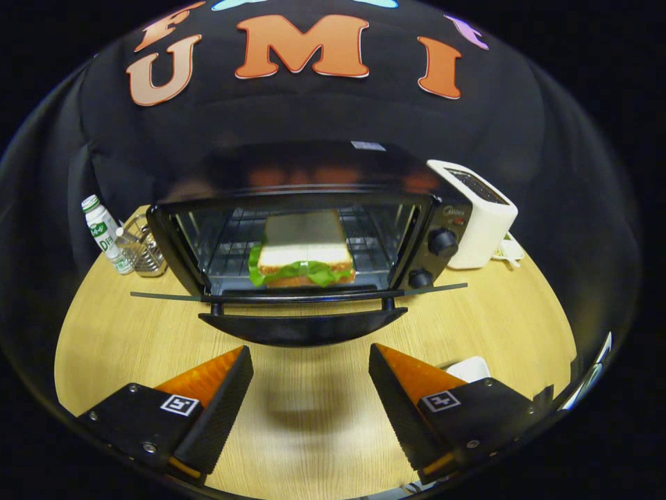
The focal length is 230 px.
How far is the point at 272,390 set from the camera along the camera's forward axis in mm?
199

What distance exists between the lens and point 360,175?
8.03 inches

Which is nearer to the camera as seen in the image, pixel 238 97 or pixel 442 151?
pixel 238 97

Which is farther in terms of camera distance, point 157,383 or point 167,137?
point 167,137

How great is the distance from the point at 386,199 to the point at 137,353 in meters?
0.371

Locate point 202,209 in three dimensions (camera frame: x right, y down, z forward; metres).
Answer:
(-0.108, -0.041, 0.166)

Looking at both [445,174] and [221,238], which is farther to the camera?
[445,174]

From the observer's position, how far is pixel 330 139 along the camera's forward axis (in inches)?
21.77

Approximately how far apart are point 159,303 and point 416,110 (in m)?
0.786

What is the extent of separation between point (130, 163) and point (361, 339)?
0.889m

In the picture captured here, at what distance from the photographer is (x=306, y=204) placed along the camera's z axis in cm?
17.7

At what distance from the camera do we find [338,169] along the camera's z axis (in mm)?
212

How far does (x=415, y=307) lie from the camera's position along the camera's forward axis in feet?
1.031

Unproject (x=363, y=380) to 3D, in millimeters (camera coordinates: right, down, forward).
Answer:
(40, 170, 221)

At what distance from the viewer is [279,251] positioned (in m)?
0.212

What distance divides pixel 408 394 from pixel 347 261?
0.487 feet

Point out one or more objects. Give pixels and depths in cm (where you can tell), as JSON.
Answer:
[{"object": "green cap", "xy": [89, 201]}, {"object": "wire holder", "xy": [144, 250]}, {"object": "wooden table", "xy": [134, 347], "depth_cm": 19.5}, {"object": "handle", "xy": [304, 326]}, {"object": "white pop-up toaster", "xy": [477, 215], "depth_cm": 29.4}, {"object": "black toaster oven", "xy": [300, 229], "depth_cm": 24.4}]

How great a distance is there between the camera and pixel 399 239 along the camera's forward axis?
25.1 centimetres
